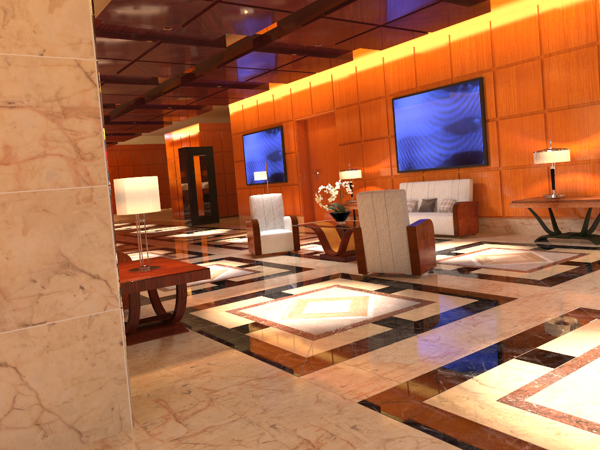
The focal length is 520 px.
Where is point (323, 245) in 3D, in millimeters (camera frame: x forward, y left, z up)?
(7371, -329, -590)

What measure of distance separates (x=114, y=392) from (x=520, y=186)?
23.8 ft

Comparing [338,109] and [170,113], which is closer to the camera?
[338,109]

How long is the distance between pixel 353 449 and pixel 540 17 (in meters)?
7.46

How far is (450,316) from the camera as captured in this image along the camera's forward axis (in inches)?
157

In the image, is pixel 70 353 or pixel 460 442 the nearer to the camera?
pixel 460 442

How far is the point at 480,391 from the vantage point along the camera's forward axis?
263 centimetres

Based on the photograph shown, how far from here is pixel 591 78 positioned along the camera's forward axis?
7.16 meters

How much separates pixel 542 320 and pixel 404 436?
1962mm

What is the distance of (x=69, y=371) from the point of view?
7.80 ft

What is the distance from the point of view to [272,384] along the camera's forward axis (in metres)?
2.95

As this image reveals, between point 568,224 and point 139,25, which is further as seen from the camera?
point 568,224

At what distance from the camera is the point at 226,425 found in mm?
2493

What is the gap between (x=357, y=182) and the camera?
440 inches

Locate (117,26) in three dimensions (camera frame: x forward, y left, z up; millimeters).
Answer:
(6862, 2412, 2355)

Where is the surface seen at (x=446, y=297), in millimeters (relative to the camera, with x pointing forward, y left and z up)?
(4590, -1292, -829)

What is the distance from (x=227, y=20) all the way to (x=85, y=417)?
17.9ft

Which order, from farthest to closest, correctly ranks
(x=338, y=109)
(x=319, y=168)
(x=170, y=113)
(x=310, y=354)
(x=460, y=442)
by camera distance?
(x=170, y=113)
(x=319, y=168)
(x=338, y=109)
(x=310, y=354)
(x=460, y=442)

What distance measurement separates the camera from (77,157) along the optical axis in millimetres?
2409

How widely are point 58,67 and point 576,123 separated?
7.11 meters

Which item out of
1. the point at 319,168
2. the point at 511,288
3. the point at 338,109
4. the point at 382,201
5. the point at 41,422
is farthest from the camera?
the point at 319,168

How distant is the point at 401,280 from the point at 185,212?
479 inches

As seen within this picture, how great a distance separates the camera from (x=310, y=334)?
383cm
